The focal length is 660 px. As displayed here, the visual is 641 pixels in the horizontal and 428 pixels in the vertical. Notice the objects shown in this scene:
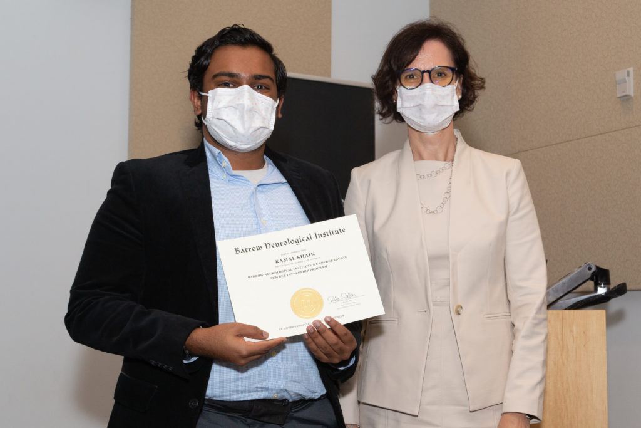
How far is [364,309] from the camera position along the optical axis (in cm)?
157

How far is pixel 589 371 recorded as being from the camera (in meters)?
2.17

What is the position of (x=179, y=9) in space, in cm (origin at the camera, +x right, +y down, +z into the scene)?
(-78, -113, 367)

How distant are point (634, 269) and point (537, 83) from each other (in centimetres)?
120

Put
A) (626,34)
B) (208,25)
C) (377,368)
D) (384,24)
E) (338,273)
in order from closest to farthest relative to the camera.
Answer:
(338,273), (377,368), (626,34), (208,25), (384,24)

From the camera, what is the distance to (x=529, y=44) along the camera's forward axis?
3.74m

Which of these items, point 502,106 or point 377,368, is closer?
point 377,368

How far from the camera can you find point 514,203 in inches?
76.8

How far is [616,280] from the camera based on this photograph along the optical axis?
3.05 m

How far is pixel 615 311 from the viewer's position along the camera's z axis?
10.4 ft

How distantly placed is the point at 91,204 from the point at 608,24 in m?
2.74

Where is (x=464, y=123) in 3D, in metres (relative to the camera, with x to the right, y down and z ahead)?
(0.92, -0.58, 4.21)

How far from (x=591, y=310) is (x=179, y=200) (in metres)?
1.41

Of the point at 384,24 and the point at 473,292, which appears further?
the point at 384,24

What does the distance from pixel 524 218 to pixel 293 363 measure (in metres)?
0.80

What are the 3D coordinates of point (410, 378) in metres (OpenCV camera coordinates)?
(0.25, 0.46, 1.83)

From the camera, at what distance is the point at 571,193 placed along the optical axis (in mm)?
3367

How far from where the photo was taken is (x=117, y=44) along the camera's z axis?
357 centimetres

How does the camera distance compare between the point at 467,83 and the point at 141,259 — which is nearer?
the point at 141,259

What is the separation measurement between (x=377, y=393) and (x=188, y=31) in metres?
2.51

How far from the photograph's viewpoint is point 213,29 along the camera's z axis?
148 inches

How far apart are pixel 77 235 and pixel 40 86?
0.79 meters

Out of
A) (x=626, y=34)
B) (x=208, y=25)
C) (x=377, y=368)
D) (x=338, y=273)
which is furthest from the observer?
(x=208, y=25)
